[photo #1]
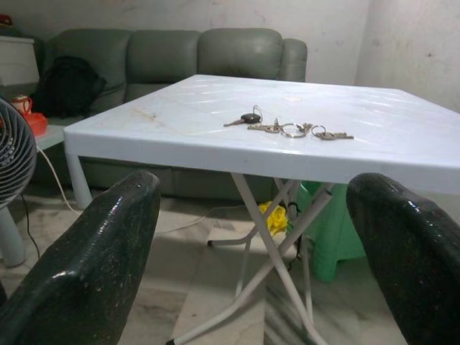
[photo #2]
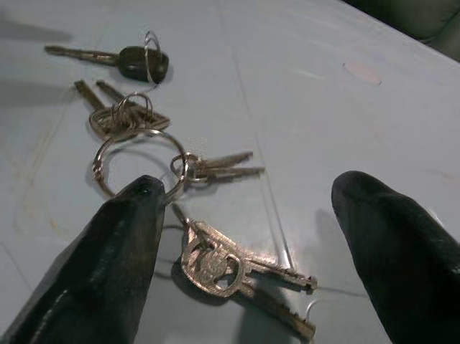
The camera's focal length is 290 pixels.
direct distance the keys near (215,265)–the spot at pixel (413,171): 17.1 centimetres
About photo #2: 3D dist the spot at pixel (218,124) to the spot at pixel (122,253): 12.6 centimetres
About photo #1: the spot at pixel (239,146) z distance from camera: 43.0 centimetres
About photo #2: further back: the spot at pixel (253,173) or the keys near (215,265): the spot at pixel (253,173)
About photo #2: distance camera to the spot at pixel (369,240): 8.0 centimetres
